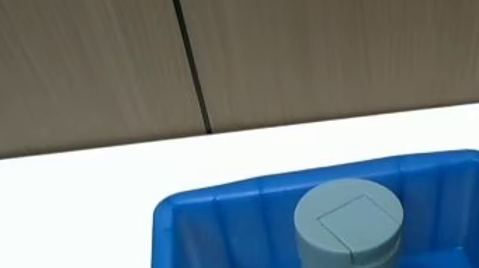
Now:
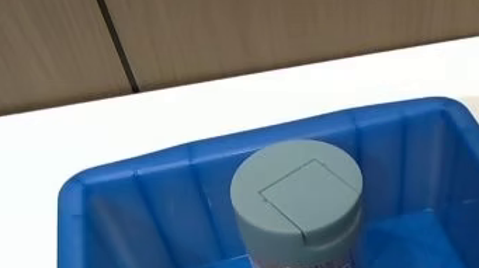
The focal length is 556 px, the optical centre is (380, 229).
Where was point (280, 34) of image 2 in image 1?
[337, 89]
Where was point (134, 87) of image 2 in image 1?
[208, 129]
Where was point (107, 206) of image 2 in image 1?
[189, 225]
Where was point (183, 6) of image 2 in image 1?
[257, 63]
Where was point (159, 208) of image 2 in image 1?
[230, 229]
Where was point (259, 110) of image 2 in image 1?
[314, 154]
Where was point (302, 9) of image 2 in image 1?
[358, 69]
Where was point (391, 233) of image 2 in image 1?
[424, 266]
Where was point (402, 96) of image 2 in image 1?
[441, 148]
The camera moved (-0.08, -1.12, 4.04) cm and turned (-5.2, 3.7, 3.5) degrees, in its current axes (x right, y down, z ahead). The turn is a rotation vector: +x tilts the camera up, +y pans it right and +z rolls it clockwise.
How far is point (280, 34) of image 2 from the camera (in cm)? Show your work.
Same point in image 1: (337, 89)
Lens distortion: small
Corrected for the turn = (337, 89) rotated by (5.2, -3.7, -3.5) degrees = (289, 37)
Parallax in x = 289 - 280 = 9 px, too small to triangulate
Depth by eye: about 38.4 cm
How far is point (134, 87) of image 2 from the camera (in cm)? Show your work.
Same point in image 1: (208, 129)
Lens distortion: small
Corrected for the turn = (208, 129) rotated by (5.2, -3.7, -3.5) degrees = (156, 85)
Parallax in x = 156 - 134 = 22 px
Pixels from centre = 156 - 380 = -224 px
Depth = (focal length * move right - pixels from centre * move ahead) / parallax = (556 * (-0.08) - (-224) * 4.04) / 22 = (-44.48 - (-904.96)) / 22 = 860.48 / 22 = 39.1 cm
